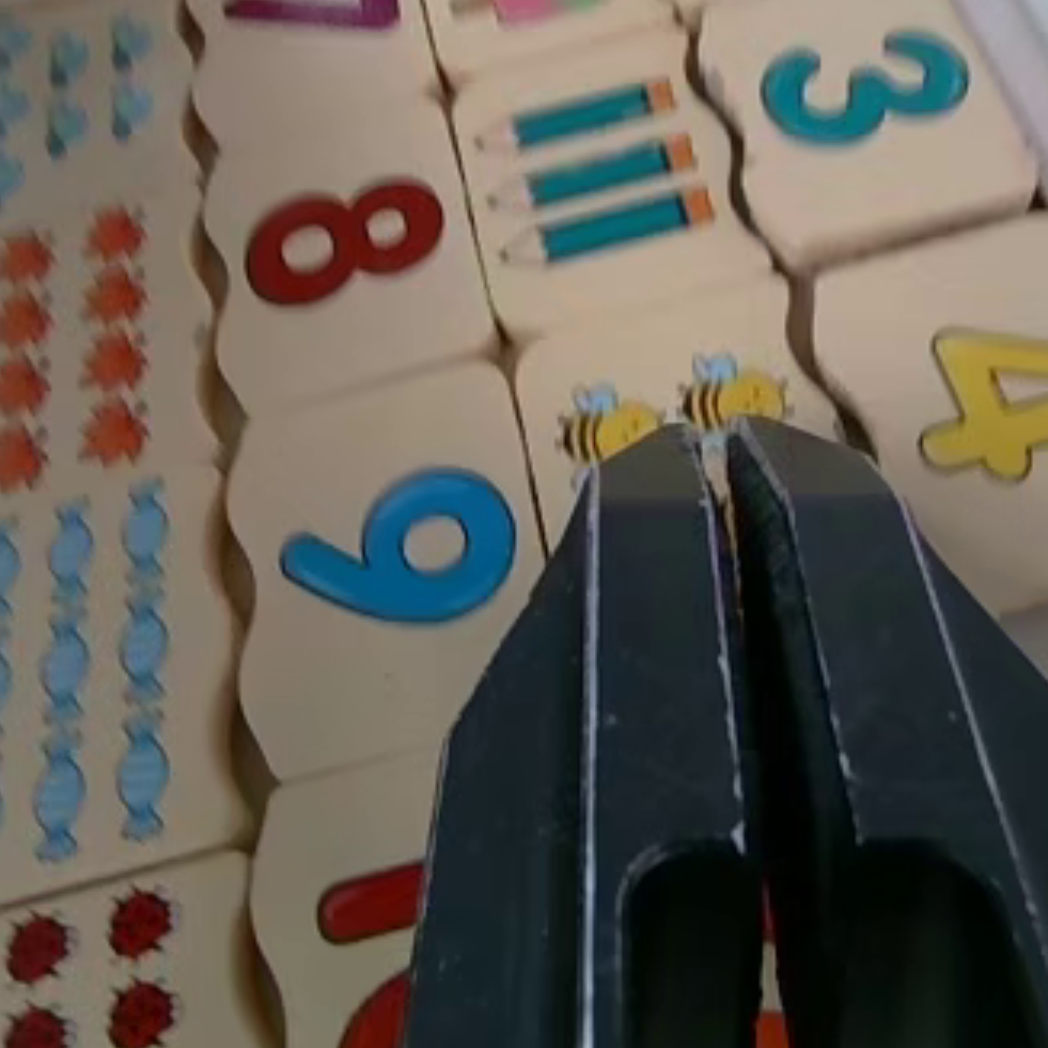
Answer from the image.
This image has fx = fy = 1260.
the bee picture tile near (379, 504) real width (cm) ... 2.6
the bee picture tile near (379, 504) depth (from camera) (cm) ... 11.5
